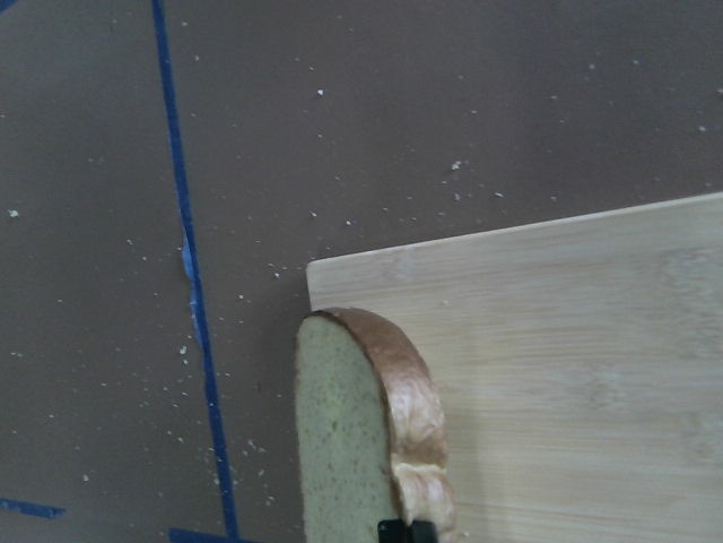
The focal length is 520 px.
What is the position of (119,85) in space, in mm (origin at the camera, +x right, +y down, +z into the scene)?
(-161, -122, 344)

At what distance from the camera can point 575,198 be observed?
0.214 metres

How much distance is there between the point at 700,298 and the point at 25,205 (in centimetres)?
44.7

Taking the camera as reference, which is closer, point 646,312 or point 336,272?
point 646,312

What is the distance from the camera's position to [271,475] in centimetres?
30.2

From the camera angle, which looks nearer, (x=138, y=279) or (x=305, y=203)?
(x=305, y=203)

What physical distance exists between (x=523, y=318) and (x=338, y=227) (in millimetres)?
106

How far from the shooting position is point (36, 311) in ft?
1.341

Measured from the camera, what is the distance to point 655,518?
0.191 m

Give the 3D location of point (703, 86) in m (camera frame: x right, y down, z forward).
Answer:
(0.125, -0.067, 0.191)

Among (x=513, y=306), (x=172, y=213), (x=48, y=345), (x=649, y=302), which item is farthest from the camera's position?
(x=48, y=345)

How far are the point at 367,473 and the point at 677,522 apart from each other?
4.63 inches

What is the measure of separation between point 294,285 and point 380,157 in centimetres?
8.4

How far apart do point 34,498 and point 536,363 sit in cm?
43.1

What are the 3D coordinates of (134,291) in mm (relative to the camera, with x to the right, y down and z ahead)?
(-153, 14, 350)

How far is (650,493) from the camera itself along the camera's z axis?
192 mm

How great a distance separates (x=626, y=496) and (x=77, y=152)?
388 millimetres

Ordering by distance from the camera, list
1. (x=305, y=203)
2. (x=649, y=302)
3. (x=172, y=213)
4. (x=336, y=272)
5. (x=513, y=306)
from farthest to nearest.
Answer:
(x=172, y=213) > (x=305, y=203) > (x=336, y=272) > (x=513, y=306) > (x=649, y=302)

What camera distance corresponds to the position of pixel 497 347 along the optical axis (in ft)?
0.707

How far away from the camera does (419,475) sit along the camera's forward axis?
0.152 m

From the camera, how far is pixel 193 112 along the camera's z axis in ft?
1.029

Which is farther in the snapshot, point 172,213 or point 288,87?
point 172,213

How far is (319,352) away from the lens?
0.195 meters
